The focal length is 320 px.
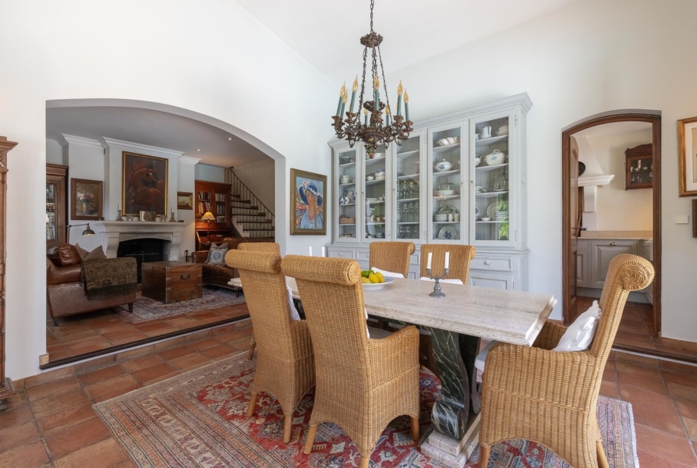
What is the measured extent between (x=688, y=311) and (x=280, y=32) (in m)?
4.98

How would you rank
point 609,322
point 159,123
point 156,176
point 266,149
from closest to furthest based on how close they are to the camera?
point 609,322 < point 266,149 < point 159,123 < point 156,176

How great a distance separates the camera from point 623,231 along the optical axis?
17.4 feet

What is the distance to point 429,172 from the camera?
3.79 metres

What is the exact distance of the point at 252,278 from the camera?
1.66 meters

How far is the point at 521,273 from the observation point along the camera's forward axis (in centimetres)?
323

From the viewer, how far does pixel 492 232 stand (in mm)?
3404

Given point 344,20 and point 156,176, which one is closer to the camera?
point 344,20

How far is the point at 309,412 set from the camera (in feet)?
6.34

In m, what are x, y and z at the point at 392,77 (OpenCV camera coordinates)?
(0.63, -2.25, 4.61)

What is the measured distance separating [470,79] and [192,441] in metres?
4.37

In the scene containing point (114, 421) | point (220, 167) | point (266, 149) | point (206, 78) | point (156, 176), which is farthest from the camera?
point (220, 167)

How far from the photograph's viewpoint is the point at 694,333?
2.68m

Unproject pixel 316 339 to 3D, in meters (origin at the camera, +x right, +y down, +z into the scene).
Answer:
(-0.15, 0.49, 1.48)

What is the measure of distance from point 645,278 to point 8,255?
346 centimetres

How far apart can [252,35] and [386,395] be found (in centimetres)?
400

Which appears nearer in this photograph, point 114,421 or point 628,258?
point 628,258

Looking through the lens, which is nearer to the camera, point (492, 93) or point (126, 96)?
point (126, 96)

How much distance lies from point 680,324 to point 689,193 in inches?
43.7

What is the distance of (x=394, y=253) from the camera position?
2980mm

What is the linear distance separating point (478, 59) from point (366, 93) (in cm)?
159

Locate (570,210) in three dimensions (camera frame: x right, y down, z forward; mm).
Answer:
(2299, -238, 3322)

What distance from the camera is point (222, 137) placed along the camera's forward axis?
613cm
